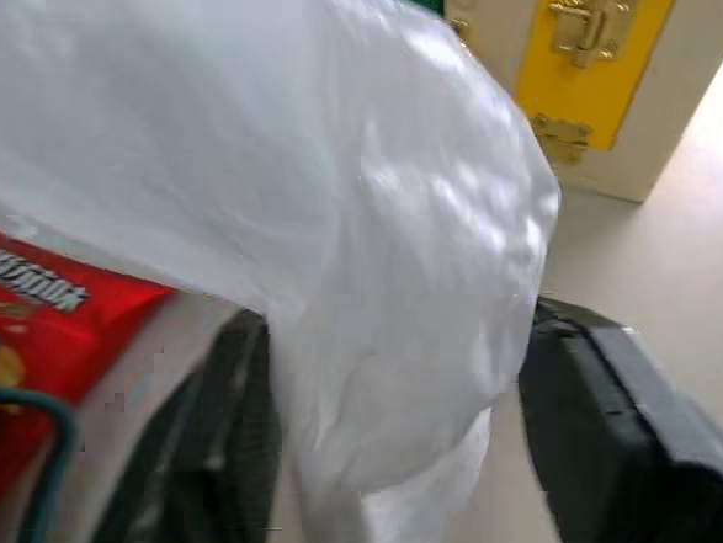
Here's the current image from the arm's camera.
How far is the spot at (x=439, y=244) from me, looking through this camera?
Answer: 7.3 centimetres
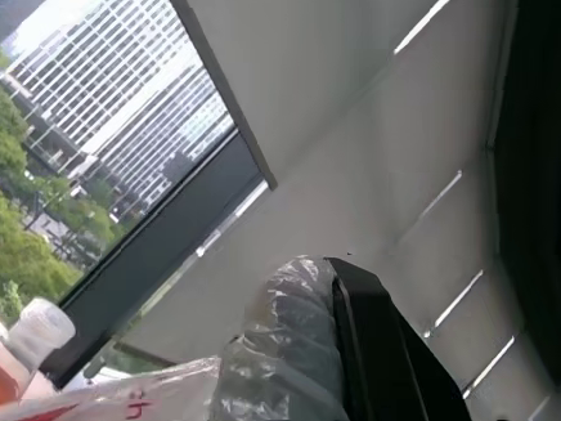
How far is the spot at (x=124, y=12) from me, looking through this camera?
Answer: 129.2 centimetres
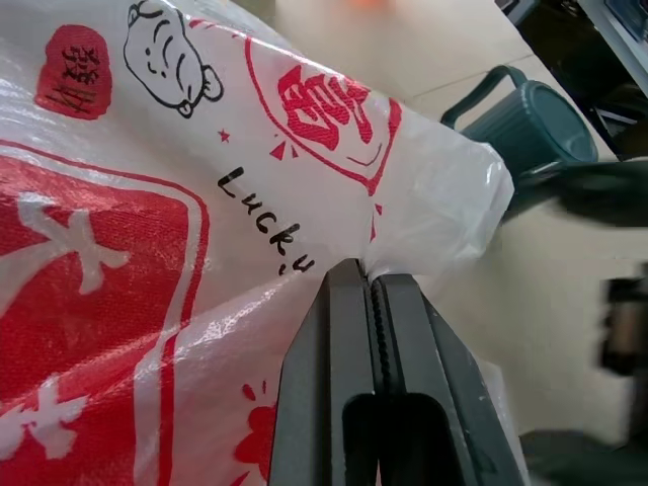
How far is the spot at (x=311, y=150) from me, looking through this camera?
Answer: 12.3 centimetres
